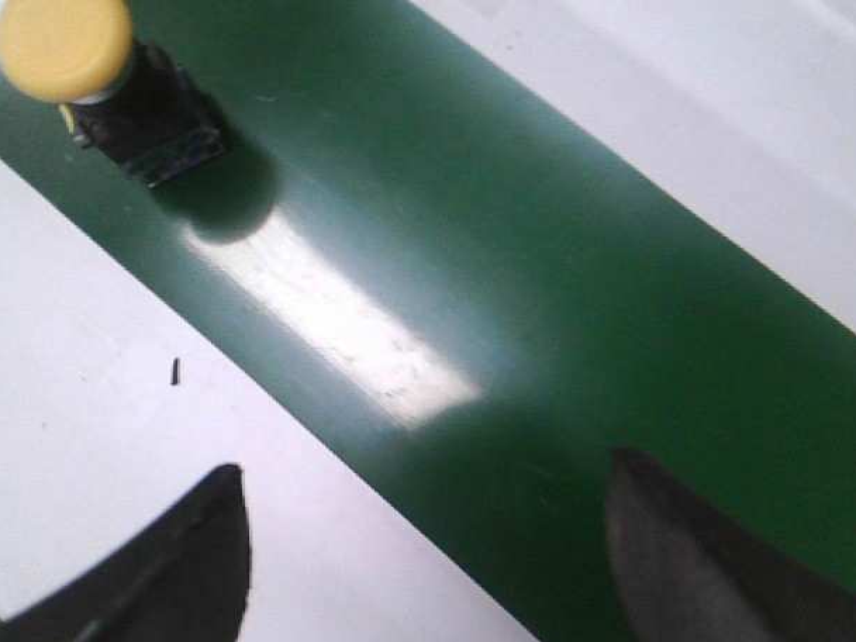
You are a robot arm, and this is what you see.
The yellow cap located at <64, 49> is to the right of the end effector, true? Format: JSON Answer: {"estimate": false}
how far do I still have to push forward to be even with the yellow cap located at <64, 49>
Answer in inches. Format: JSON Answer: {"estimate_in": 2.8}
